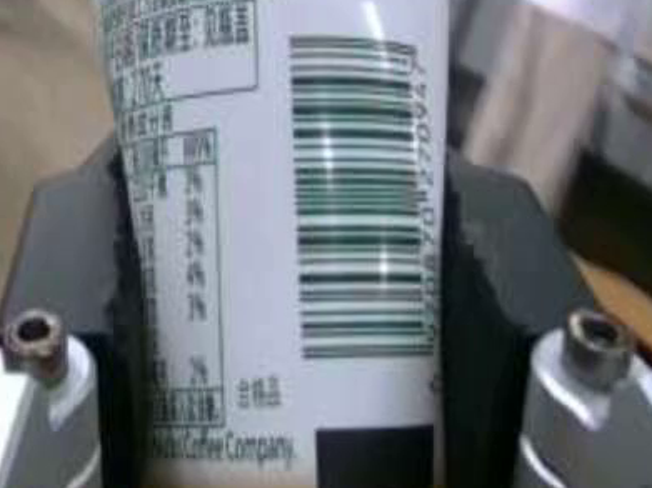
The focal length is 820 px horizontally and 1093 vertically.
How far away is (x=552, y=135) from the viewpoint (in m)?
2.649

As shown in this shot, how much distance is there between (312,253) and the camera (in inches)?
3.75

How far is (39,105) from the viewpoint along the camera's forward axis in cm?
242.0

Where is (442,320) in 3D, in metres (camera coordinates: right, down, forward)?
(0.014, 0.007, 0.107)

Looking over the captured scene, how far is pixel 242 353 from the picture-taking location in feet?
0.310

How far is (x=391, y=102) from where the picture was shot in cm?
9.9

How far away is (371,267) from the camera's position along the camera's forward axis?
9.8cm

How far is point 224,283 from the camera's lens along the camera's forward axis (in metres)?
0.095

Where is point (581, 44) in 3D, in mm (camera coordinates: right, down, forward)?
(754, -458, 2581)

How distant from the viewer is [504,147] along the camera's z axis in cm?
273.3

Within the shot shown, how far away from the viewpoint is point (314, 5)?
9.5 cm

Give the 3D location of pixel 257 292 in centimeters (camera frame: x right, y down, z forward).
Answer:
(-0.8, 0.4, 9.5)
